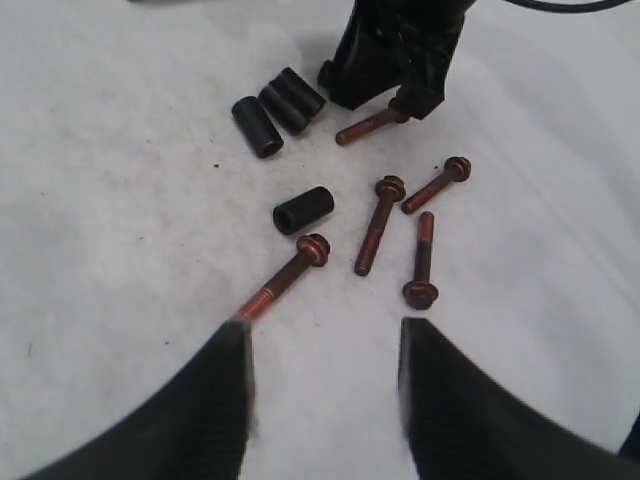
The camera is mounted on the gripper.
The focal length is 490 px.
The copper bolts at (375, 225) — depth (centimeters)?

29.1 cm

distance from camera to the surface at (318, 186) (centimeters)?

28.5 cm

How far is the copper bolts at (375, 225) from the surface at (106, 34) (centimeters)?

18.5 cm

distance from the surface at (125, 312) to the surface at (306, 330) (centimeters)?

8.5 cm

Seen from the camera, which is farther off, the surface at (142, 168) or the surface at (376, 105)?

the surface at (376, 105)

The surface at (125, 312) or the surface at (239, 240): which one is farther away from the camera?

the surface at (239, 240)

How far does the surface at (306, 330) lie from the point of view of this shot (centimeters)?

24.5 cm

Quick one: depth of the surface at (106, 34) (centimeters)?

27.6 cm

